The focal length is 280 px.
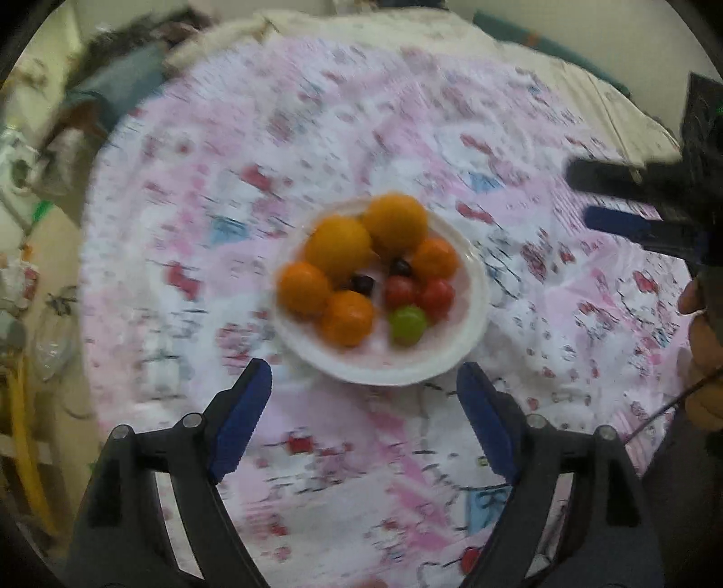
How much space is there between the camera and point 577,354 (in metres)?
0.21

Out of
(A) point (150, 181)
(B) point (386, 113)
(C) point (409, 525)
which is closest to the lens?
(C) point (409, 525)

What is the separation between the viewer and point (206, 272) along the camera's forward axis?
24.0cm

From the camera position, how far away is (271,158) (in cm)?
32.6

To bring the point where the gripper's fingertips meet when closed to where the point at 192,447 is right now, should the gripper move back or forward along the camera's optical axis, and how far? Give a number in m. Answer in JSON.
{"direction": "back", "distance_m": 0.072}

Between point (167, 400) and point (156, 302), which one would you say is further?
point (156, 302)

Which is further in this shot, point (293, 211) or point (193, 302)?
point (293, 211)

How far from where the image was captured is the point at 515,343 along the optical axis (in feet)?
0.72

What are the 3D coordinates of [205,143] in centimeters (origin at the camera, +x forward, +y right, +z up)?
(32.6, -23.6, 22.1)

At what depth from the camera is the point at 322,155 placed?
316 millimetres

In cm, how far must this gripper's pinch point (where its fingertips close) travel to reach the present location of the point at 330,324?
8.6

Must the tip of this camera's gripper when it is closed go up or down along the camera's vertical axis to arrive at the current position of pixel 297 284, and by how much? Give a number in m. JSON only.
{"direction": "up", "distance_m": 0.039}

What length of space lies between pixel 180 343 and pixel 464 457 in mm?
251

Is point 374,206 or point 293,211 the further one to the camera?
point 293,211

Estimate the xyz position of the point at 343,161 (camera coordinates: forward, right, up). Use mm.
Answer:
(312, -24, 156)

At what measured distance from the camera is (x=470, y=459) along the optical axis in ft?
0.60

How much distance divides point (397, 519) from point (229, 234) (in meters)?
0.30

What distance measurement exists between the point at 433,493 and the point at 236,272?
0.26 metres

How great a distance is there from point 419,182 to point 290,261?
0.607 feet

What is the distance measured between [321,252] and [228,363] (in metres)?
0.12

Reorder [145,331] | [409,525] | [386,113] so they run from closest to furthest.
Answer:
1. [409,525]
2. [145,331]
3. [386,113]

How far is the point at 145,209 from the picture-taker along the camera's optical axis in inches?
9.92

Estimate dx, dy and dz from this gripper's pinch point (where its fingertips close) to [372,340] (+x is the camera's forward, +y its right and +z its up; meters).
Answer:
(0.100, 0.008, -0.007)

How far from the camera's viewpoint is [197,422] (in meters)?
0.07

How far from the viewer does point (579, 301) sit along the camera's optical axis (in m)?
0.25

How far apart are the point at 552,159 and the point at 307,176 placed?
0.39m

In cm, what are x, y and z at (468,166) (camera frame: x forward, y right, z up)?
(34.1, 14.7, 17.3)
